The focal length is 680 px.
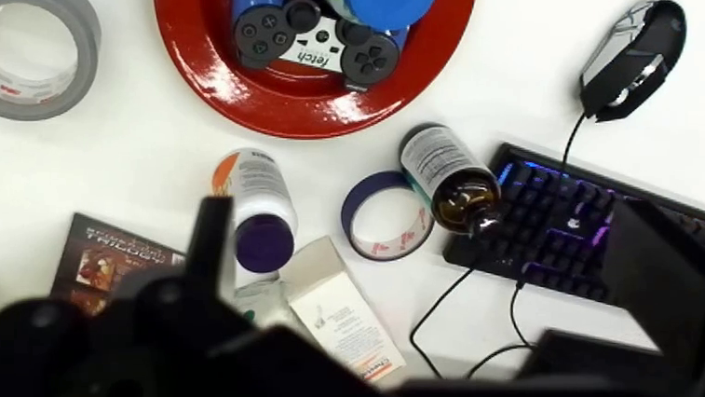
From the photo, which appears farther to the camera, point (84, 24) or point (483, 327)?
point (483, 327)

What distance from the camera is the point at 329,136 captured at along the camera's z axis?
0.59m

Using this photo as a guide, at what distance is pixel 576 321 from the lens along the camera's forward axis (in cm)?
81.9

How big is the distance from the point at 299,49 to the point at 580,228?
1.180ft

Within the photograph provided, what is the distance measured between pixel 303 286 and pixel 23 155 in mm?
269

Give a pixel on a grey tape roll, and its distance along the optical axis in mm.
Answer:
[79, 35], 463 mm

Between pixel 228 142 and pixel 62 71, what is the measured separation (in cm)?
14.8

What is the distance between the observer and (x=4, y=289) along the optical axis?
60.0 cm

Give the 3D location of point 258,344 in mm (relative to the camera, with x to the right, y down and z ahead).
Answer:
(-13, 20, 94)

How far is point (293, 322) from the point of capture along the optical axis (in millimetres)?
643

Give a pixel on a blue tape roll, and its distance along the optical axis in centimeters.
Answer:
[367, 190], 64.3 centimeters

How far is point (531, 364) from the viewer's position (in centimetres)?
82.5

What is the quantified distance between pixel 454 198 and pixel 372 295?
0.20 metres

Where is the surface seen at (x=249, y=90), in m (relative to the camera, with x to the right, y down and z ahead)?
(-0.085, -0.088, 0.547)

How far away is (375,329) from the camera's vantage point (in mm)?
660

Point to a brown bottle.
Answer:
(445, 176)

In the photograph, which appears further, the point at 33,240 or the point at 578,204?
the point at 578,204

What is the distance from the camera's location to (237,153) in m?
0.59

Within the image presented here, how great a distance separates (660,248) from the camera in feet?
0.47

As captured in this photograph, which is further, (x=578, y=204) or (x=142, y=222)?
(x=578, y=204)
